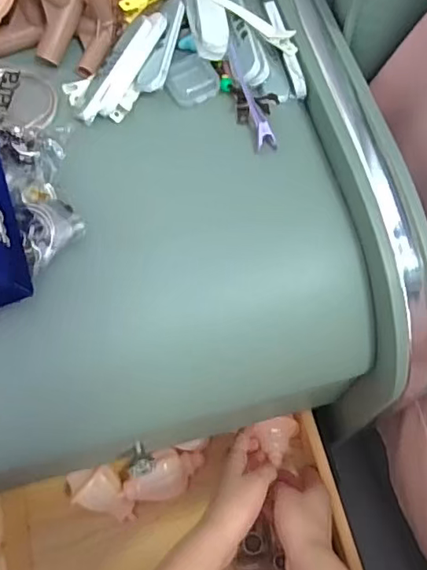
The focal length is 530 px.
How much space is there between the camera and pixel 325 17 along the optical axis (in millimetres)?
385

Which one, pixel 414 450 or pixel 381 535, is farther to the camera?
pixel 381 535

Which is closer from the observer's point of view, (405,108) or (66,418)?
(405,108)

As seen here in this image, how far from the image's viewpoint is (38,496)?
596 millimetres

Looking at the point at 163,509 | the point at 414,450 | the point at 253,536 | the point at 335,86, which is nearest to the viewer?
the point at 335,86

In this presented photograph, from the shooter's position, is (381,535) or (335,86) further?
(381,535)

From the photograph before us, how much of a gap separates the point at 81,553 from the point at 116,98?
466mm

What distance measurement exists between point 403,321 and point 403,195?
7.9 cm

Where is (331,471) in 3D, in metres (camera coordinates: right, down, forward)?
(0.118, 0.186, 0.544)

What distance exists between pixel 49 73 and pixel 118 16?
0.219 feet

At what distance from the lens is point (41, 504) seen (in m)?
0.594

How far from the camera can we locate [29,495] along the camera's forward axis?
1.951 ft

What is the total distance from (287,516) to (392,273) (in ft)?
0.791

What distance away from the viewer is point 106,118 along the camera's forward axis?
0.376 meters

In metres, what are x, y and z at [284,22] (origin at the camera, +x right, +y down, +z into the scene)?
(0.052, -0.194, 0.386)

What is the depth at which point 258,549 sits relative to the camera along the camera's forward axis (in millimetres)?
536

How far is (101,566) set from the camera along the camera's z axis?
56.9 centimetres

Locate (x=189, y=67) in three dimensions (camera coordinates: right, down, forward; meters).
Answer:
(-0.017, -0.160, 0.385)

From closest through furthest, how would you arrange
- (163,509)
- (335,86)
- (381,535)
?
(335,86) → (163,509) → (381,535)

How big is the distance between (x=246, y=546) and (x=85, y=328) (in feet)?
0.935

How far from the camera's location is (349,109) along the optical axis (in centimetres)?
36.4

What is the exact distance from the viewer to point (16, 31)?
39.6cm
